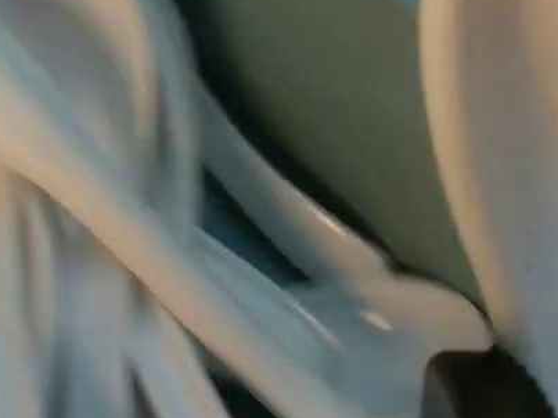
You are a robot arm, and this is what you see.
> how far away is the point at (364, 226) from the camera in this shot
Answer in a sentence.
The z-distance from the camera to the point at (364, 226) is 0.323 m.
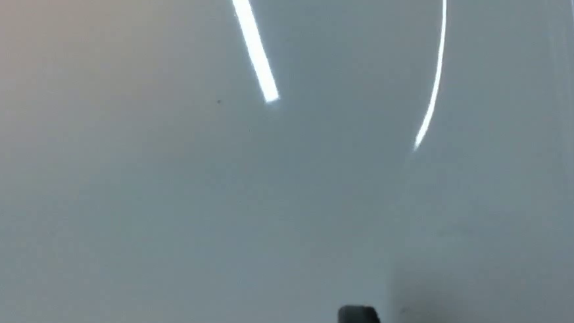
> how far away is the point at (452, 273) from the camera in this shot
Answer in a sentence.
The z-distance from the camera to the point at (452, 273) is 0.129 m.
